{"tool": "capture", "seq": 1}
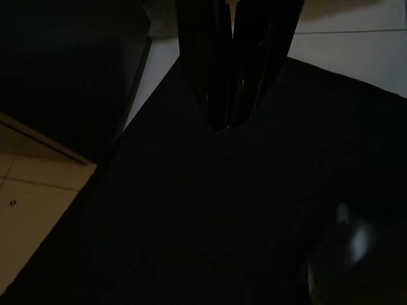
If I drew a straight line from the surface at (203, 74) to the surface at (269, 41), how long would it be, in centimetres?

It comes to 2.0 cm.

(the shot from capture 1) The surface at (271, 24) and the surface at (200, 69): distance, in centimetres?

Roughly 2.3 cm.

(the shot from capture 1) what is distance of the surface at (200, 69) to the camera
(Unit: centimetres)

It's roughly 7.6 cm from the lens.

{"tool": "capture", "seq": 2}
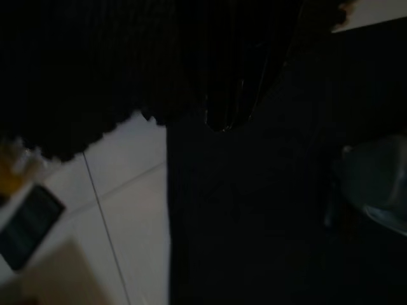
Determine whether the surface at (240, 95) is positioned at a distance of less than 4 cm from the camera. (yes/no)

no

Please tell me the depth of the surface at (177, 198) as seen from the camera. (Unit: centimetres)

Around 50.1 cm.

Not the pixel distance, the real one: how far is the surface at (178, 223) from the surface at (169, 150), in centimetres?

14.5 cm

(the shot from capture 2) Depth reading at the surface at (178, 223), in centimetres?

48.5 cm.

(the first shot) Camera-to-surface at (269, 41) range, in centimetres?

Approximately 6.8 cm.

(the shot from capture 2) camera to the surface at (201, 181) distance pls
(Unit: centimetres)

About 50.0 cm.

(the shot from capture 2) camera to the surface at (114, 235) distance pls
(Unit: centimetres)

Depth: 50.9 cm.

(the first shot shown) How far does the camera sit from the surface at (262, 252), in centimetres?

Maybe 29.6 cm.

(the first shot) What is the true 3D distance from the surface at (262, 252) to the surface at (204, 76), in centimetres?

About 26.9 cm apart.

